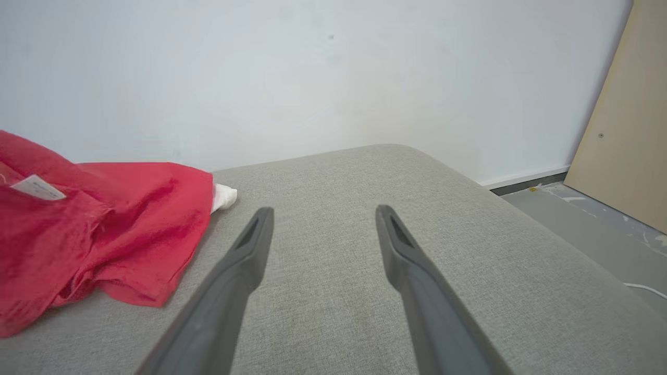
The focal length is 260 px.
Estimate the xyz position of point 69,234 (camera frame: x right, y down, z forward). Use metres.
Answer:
(-0.228, 0.023, 0.210)

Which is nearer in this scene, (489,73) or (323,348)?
(323,348)

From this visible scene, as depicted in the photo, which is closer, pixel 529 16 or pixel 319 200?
pixel 319 200

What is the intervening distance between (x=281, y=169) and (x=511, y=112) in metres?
0.710

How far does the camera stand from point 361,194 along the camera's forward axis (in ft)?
1.118

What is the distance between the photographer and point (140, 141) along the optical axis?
21.51 inches

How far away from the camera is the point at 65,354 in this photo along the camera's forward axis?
7.03 inches

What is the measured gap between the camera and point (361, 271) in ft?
0.763

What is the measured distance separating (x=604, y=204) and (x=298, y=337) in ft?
3.678

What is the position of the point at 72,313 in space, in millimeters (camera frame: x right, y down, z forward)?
(-222, 90, 205)

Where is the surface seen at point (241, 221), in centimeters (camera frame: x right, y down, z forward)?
(-10.8, 1.7, 29.7)

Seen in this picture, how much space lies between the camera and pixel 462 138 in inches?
28.91

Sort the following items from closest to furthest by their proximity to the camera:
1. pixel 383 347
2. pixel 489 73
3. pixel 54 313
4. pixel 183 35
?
pixel 383 347, pixel 54 313, pixel 183 35, pixel 489 73

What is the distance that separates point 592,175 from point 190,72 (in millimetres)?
1216

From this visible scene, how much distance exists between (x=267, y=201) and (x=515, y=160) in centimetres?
84.8

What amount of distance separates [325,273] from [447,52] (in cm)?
64.6

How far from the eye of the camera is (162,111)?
0.531m

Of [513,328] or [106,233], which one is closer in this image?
[513,328]

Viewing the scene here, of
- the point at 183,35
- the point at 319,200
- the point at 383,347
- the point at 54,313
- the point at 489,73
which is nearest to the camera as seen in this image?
the point at 383,347

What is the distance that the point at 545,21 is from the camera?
0.632 m

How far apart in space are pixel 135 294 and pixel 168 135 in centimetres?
45.7

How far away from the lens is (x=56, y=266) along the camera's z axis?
0.199m

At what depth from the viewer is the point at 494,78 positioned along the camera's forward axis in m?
0.672
